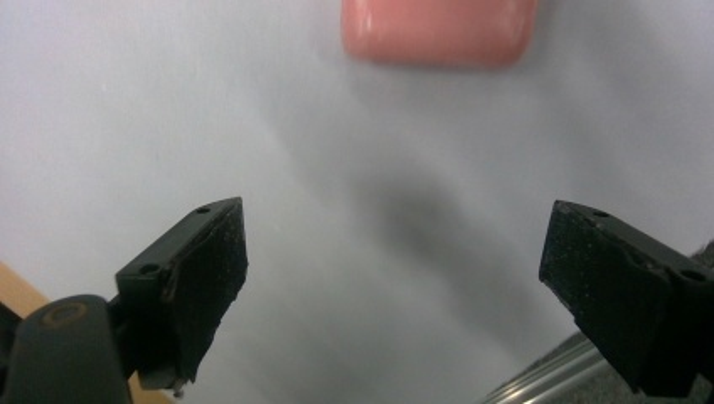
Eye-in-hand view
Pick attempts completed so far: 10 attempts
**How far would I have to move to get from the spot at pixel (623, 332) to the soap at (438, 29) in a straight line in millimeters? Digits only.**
80

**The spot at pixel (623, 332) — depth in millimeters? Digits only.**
66

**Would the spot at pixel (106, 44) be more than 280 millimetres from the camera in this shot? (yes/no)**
No.

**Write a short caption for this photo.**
Open gripper above a pale surface

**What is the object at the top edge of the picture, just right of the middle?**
It is a smooth pinkish-red object with rounded corners, perhaps a bar of soap or a block.

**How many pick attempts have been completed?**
10 attempts

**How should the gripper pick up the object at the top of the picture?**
Move over it, then close gently

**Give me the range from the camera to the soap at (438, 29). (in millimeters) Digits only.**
96

